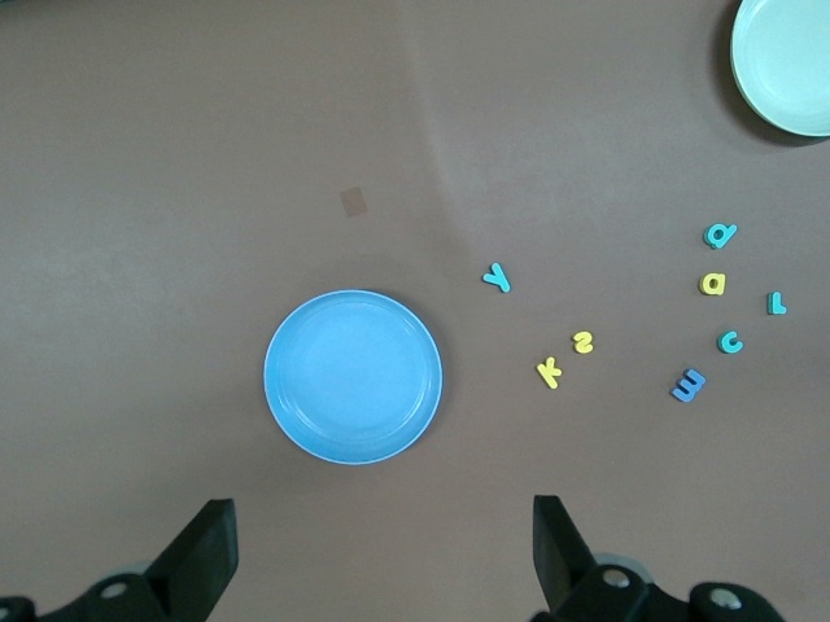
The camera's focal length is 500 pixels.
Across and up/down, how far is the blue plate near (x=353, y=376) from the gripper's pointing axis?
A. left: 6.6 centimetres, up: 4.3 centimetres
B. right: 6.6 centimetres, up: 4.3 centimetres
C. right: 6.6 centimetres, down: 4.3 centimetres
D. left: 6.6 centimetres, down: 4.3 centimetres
D
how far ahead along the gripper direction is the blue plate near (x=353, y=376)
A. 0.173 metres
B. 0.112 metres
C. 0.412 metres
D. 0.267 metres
C
